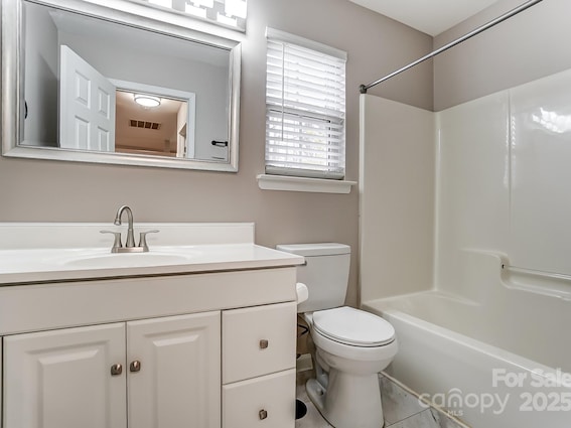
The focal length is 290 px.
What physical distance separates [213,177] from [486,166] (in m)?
1.83

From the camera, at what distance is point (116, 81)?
130cm

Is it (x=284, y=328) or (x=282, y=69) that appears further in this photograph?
(x=282, y=69)

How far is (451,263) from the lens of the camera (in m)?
2.22

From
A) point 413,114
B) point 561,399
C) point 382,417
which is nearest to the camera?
point 561,399

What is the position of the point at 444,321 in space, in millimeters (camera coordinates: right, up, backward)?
(1128, -767, -2088)

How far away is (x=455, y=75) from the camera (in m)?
2.29

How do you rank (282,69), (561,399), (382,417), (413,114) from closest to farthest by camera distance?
(561,399) < (382,417) < (282,69) < (413,114)

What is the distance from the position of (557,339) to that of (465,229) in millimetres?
790

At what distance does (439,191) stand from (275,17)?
1.74m

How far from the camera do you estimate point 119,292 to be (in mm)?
858

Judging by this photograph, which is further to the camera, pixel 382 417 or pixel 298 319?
pixel 298 319

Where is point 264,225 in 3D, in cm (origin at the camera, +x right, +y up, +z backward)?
(-13, -6, -166)

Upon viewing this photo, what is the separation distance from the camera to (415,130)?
2.24 metres

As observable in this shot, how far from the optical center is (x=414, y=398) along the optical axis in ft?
4.97

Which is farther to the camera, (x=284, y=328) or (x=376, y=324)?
(x=376, y=324)

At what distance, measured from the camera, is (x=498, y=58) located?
2043mm

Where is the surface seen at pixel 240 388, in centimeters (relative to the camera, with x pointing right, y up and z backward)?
(-17, -64, -105)

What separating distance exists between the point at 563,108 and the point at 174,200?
7.23 feet

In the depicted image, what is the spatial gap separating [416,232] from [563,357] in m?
1.02

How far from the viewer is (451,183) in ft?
7.35

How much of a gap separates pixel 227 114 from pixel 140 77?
440 mm

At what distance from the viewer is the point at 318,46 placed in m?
1.82
